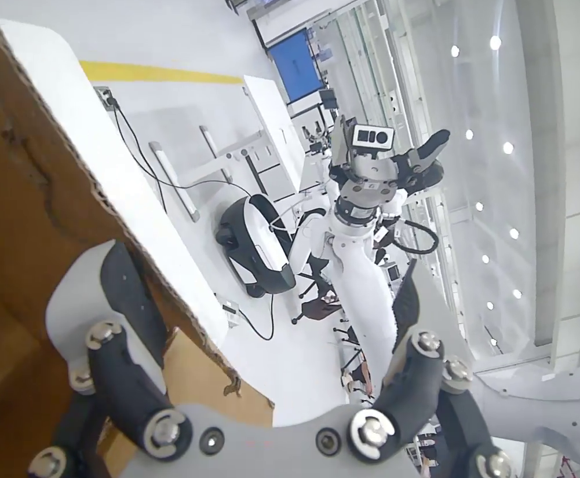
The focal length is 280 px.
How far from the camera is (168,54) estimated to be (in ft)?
6.653

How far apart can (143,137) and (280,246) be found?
1.134 metres

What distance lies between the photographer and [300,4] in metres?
5.454

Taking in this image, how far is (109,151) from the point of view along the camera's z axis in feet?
1.358

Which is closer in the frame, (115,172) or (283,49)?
(115,172)

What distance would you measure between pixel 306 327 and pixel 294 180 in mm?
1953

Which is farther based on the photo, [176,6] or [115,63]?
[176,6]

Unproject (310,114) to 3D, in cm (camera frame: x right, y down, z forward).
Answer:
(19.3, -115.8, 261.6)

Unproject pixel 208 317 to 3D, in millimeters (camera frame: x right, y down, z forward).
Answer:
(-159, 154, 527)

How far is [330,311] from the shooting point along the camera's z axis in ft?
8.727

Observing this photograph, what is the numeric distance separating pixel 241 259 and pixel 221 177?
0.747 m

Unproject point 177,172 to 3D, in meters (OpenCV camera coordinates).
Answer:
(-0.675, -0.405, 1.629)

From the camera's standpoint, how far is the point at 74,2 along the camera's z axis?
1199mm

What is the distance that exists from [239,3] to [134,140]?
5.112 metres

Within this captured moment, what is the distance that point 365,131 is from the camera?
0.438 meters

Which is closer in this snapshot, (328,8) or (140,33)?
(140,33)

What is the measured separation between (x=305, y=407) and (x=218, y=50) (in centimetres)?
390.5

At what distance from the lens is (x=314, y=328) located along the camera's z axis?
320.0 cm

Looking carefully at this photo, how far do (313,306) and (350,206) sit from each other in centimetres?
235.9

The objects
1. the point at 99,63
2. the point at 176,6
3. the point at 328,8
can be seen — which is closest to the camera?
the point at 99,63

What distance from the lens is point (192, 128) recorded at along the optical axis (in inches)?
78.88

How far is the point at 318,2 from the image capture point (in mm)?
5382

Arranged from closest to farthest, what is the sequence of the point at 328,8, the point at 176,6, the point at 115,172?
1. the point at 115,172
2. the point at 176,6
3. the point at 328,8
